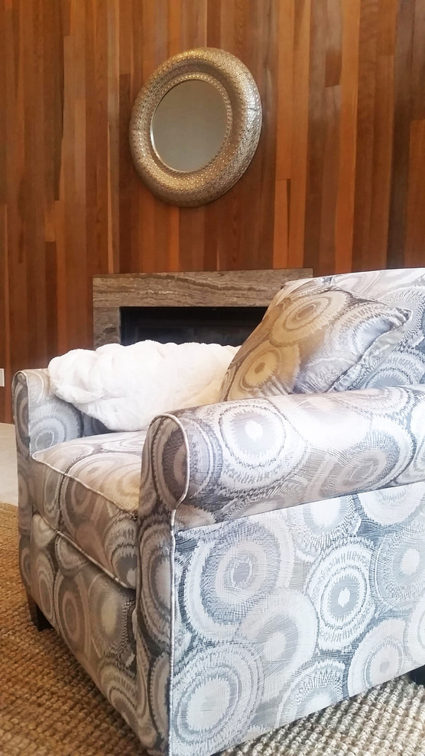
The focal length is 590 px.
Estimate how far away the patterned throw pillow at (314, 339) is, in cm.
100.8
